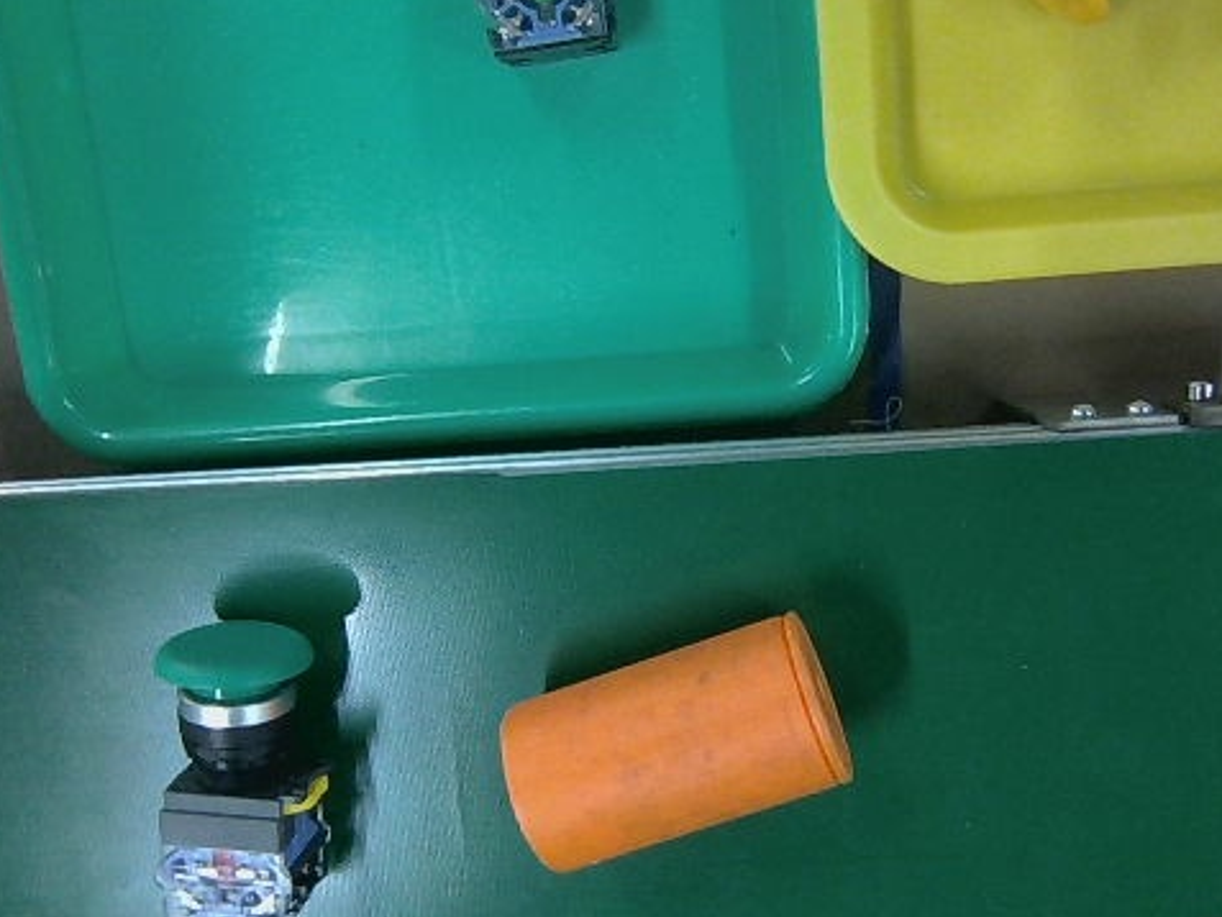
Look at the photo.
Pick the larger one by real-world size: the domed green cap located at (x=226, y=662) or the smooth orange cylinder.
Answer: the smooth orange cylinder
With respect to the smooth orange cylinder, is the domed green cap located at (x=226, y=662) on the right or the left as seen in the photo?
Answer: left
